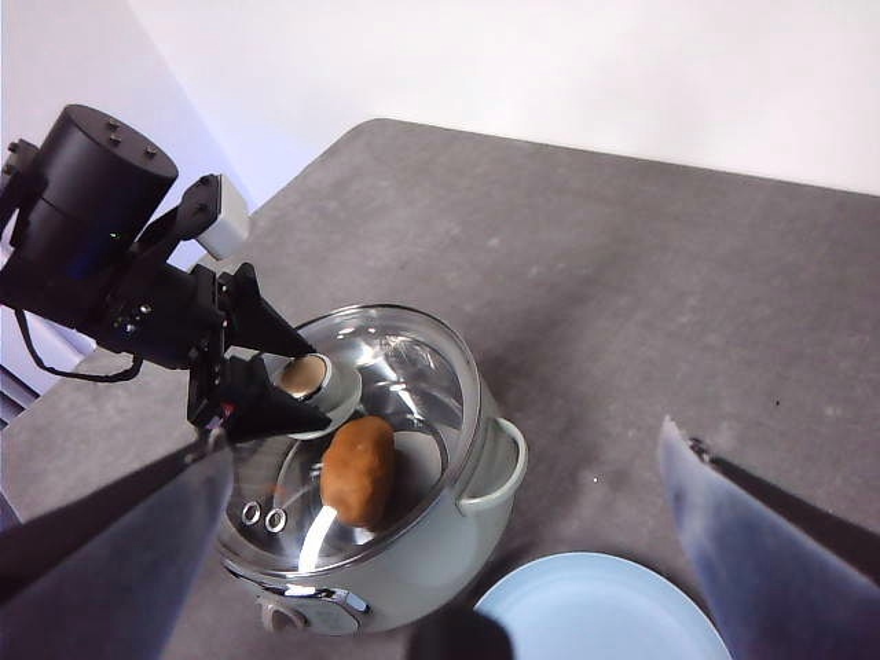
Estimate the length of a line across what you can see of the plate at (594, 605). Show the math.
Physical size ≈ 15.5 cm
Endpoints: (477, 606), (695, 606)
Size in pixels = 695 − 477 = 218 px
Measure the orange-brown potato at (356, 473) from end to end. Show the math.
Physical size ≈ 8.4 cm
Endpoints: (351, 524), (363, 419)
Size in pixels = √((363 − 351)² + (524 − 419)²) = 106 px
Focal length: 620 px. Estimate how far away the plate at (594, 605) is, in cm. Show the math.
Distance = focal length × physical size ÷ size in pixels = 620 × 15.5 ÷ 218 = 44.1 cm
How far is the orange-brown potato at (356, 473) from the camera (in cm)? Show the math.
Distance = focal length × physical size ÷ size in pixels = 620 × 8.4 ÷ 106 = 49.1 cm
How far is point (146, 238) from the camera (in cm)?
36.2
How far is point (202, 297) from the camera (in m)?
0.40
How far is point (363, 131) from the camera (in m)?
1.07
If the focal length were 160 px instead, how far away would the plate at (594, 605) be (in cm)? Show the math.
Distance = focal length × physical size ÷ size in pixels = 160 × 15.5 ÷ 218 = 11.4 cm
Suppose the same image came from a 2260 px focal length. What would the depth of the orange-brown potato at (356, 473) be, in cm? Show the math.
Distance = focal length × physical size ÷ size in pixels = 2260 × 8.4 ÷ 106 = 179.1 cm
